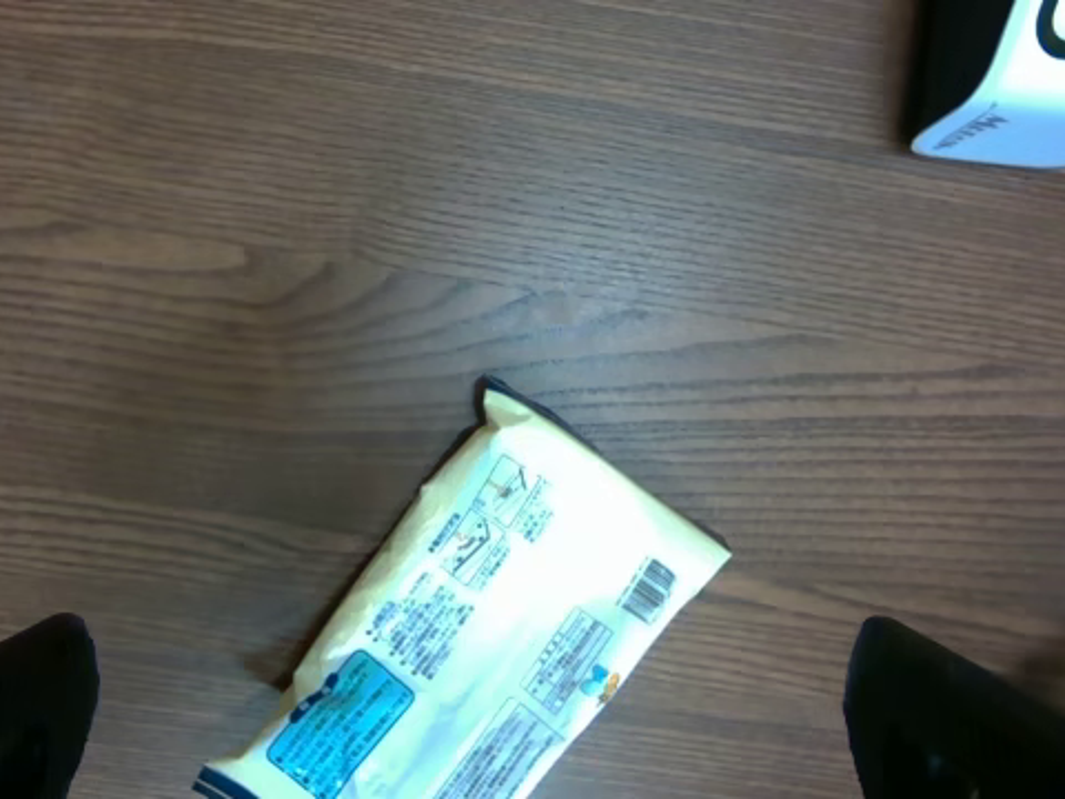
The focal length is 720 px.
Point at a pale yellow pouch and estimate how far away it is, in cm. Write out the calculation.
Position in the image: (538, 567)
Edge pixels: (352, 587), (566, 746)
Apparent span = √((566 - 352)² + (746 - 587)²) = 267 px
True span ≈ 11.4 cm
Depth = focal length × true span / apparent span = 720 × 11.4 / 267 = 30.7 cm
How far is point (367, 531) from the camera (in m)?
0.34
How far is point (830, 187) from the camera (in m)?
0.34
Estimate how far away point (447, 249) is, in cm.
33.3
